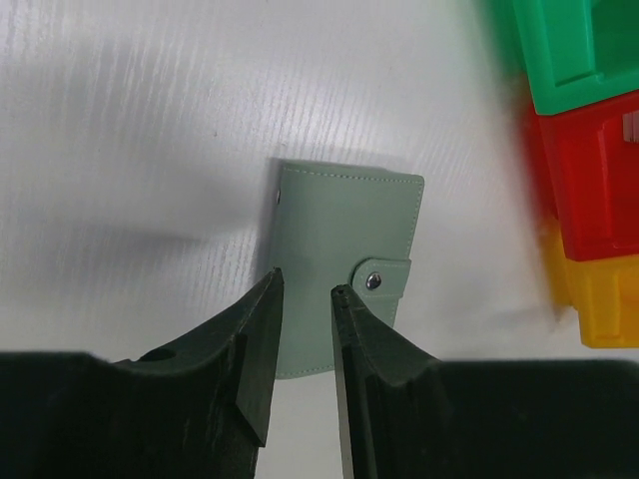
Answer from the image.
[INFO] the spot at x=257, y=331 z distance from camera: 0.11 meters
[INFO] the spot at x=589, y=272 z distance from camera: 0.28 meters
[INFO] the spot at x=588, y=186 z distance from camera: 0.23 meters
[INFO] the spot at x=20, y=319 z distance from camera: 0.14 meters
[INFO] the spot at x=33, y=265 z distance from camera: 0.14 meters
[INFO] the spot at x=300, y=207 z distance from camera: 0.17 meters
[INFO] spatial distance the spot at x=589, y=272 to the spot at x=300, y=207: 0.23 meters
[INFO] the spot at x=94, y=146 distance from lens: 0.14 meters
